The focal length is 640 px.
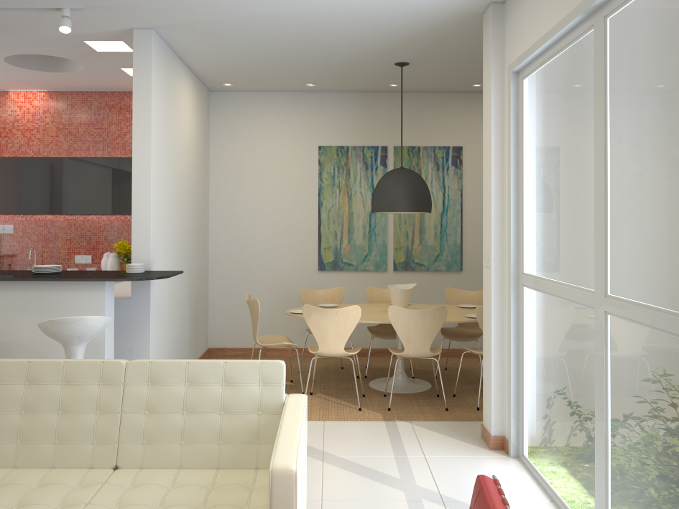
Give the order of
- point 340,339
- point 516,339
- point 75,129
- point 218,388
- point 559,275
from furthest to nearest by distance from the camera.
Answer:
point 75,129 > point 340,339 > point 516,339 > point 559,275 > point 218,388

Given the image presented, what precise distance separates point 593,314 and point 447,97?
16.1 ft

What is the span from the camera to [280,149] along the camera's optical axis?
7.59 metres

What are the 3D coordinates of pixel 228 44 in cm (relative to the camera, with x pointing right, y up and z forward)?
(-100, 187, 557)

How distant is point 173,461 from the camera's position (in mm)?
3052

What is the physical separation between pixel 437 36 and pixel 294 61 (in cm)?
154

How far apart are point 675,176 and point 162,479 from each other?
251 cm

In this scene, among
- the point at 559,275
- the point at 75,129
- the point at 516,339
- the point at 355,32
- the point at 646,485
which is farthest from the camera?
the point at 75,129

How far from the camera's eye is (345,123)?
759cm

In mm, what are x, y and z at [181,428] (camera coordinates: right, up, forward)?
(-755, -828, 3086)

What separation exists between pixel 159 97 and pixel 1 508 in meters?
3.56

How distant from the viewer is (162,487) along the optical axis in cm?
287

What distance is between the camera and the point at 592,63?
3144mm

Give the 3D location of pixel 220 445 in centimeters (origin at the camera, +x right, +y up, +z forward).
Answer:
(-57, -91, 308)

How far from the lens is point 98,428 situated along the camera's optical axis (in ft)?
10.1

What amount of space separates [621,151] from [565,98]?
77 cm

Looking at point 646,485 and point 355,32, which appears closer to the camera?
point 646,485

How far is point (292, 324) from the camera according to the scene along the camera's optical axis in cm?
771

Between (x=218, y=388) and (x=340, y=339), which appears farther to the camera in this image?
(x=340, y=339)

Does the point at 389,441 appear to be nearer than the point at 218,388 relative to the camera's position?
No

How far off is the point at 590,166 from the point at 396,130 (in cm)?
457

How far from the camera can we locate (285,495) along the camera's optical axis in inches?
91.6

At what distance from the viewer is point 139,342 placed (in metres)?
5.19
